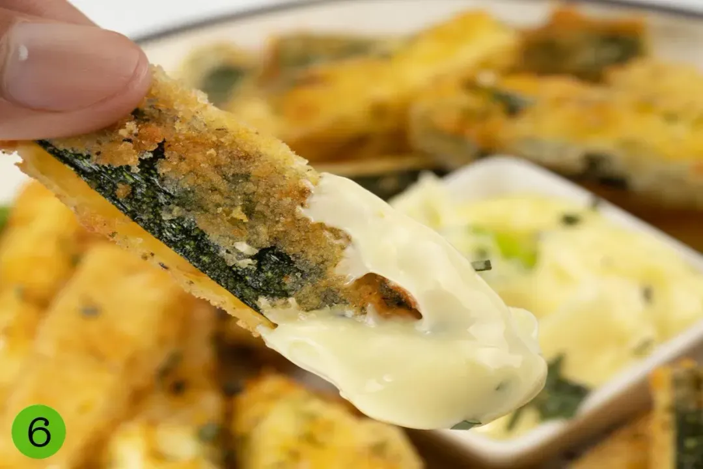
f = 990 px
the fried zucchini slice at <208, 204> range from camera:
5 inches.
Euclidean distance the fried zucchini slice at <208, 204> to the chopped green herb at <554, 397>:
4 inches.
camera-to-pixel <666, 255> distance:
9 inches.
